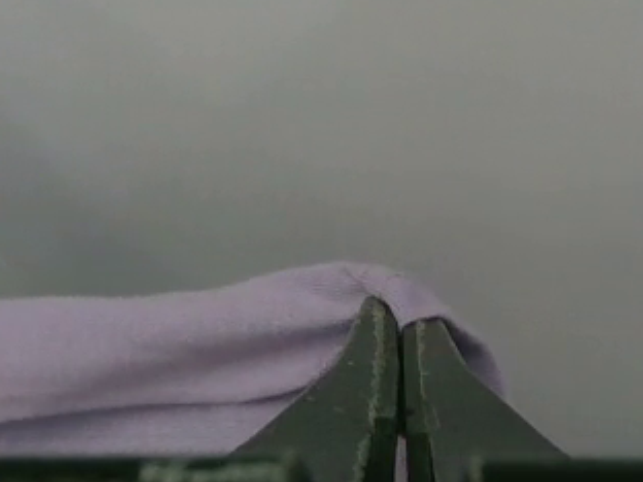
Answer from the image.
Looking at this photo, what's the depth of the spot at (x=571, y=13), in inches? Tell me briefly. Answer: The spot at (x=571, y=13) has a depth from the camera of 16.6 inches.
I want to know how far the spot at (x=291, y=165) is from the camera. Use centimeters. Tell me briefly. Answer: Seen from the camera, the spot at (x=291, y=165) lies at a depth of 57.1 centimeters.
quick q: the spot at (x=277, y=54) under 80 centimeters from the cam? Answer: Yep
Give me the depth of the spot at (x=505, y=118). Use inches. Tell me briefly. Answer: The depth of the spot at (x=505, y=118) is 18.8 inches.
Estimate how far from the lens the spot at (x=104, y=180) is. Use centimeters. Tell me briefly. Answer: The camera is separated from the spot at (x=104, y=180) by 66.0 centimeters.
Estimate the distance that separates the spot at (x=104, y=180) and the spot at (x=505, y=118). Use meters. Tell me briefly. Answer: Straight-line distance, the spot at (x=104, y=180) to the spot at (x=505, y=118): 0.336 meters.
